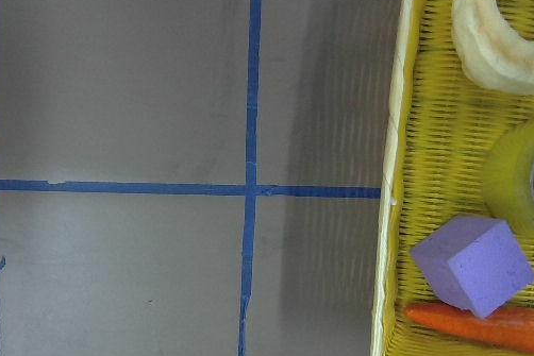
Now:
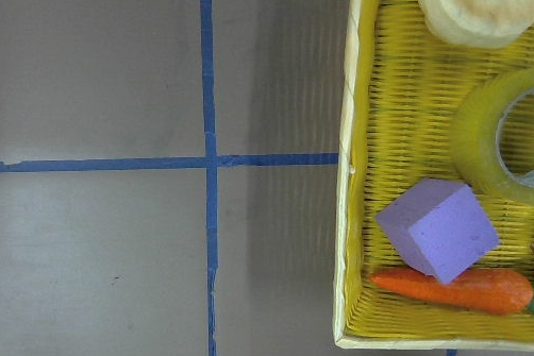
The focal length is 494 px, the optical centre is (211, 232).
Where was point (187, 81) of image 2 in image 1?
[232, 112]
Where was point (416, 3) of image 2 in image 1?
[453, 50]
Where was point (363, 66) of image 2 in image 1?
[404, 105]
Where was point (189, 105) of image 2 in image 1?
[233, 135]
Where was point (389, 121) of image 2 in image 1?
[425, 159]
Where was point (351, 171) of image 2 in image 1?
[392, 203]
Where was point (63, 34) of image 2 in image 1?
[116, 63]
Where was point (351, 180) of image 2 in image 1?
[392, 211]
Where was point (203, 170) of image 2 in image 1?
[242, 198]
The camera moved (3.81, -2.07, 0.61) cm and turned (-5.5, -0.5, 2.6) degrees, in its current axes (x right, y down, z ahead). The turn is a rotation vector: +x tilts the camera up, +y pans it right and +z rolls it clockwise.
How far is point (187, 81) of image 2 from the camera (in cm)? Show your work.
Match in image 1: (232, 112)
Lens distortion: small
With the camera's turn undone = (232, 112) rotated by (5.5, 0.5, -2.6) degrees = (230, 59)
Parallax in x = 230 - 187 = 43 px
Pixels from centre = 230 - 211 = 19 px
Depth = (focal length * move right - pixels from centre * move ahead) / parallax = (494 * 3.81 - 19 * 0.61) / 43 = (1882.14 - 11.59) / 43 = 1870.55 / 43 = 43.5 cm
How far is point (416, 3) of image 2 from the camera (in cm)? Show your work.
Match in image 1: (453, 50)
Lens distortion: small
With the camera's turn undone = (453, 50) rotated by (5.5, 0.5, -2.6) degrees = (459, -19)
Parallax in x = 459 - 416 = 43 px
Pixels from centre = 459 - 211 = 248 px
Depth = (focal length * move right - pixels from centre * move ahead) / parallax = (494 * 3.81 - 248 * 0.61) / 43 = (1882.14 - 151.28) / 43 = 1730.86 / 43 = 40.3 cm
